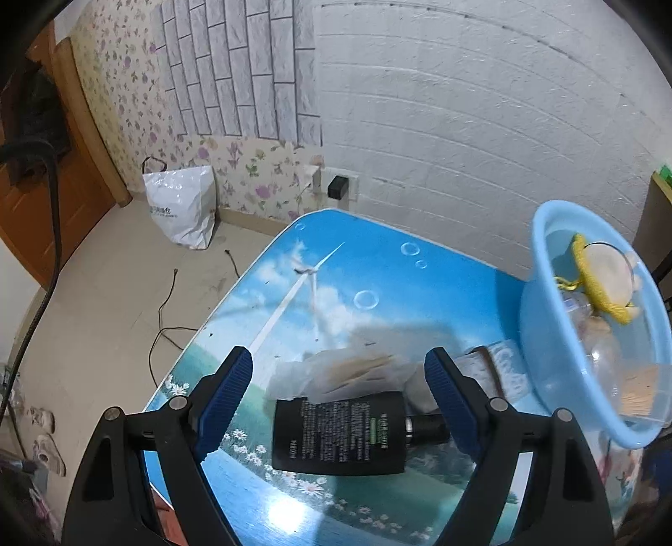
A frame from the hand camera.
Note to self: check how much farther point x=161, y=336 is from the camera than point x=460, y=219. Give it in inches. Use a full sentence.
With point x=460, y=219 set to zero depth, point x=161, y=336 sits at 6.3 inches.
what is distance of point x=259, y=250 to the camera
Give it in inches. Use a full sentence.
Along the camera's viewing axis, point x=259, y=250 is 39.6 inches out.
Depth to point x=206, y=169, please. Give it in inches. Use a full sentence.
The picture puts point x=206, y=169 at a depth of 33.6 inches.
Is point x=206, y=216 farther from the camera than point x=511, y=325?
yes
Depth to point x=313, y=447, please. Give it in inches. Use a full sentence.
The range from the camera to point x=313, y=447 is 5.4 inches.
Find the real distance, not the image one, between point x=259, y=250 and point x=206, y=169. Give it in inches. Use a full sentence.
A string stretched from point x=259, y=250 to point x=206, y=169 would measure 16.0 inches.
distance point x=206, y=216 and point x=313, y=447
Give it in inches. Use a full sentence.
The actual distance between point x=206, y=216 and point x=313, y=447 is close to 42.7 inches.
